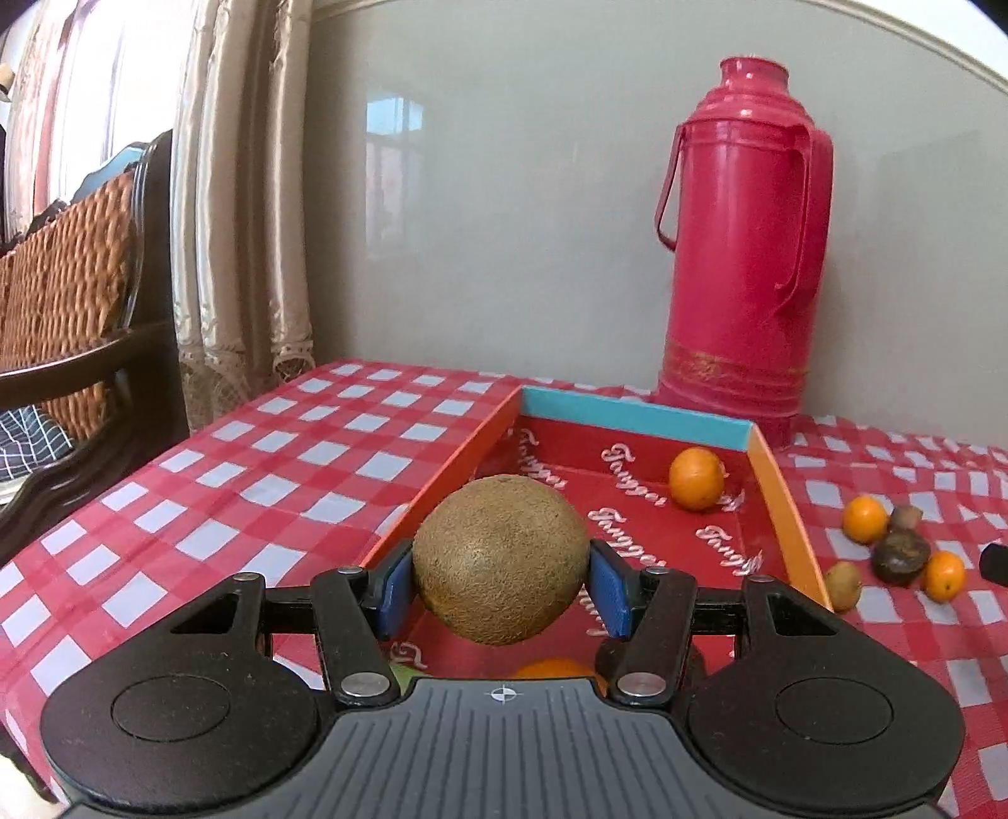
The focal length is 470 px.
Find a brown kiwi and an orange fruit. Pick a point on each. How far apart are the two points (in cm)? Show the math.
Brown kiwi: at (502, 550), depth ≈ 11.6 cm
Orange fruit: at (698, 470), depth ≈ 27.9 cm
Difference in the image plane ≈ 12.3 cm
Depth difference = 27.9 − 11.6 = 16.3 cm
Straight-line distance = √(difference in the image plane² + depth difference²) = √(12.3² + 16.3²) = 20.4 cm
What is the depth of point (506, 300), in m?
0.555
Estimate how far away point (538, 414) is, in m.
0.332
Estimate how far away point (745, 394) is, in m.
0.362
